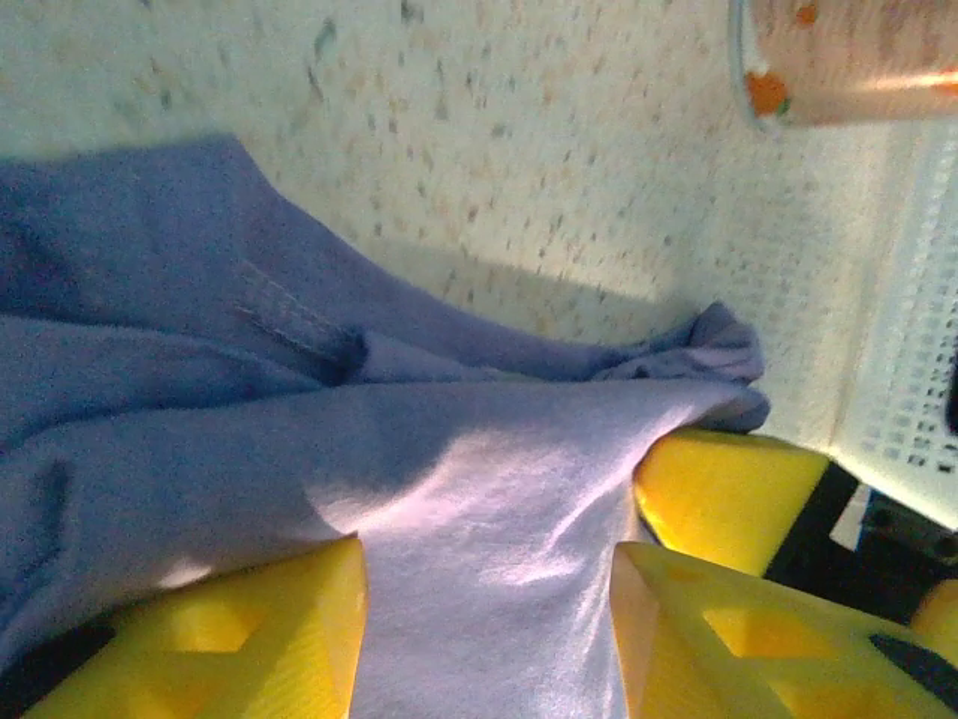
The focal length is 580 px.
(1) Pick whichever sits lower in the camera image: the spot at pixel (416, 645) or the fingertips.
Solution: The spot at pixel (416, 645).
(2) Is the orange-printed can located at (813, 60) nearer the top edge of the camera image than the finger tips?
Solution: Yes.
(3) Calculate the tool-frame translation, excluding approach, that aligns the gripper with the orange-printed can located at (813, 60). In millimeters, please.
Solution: Right: 97 mm / up: 74 mm.
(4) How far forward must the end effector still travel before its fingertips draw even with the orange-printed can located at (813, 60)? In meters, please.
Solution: ~0.131 m.
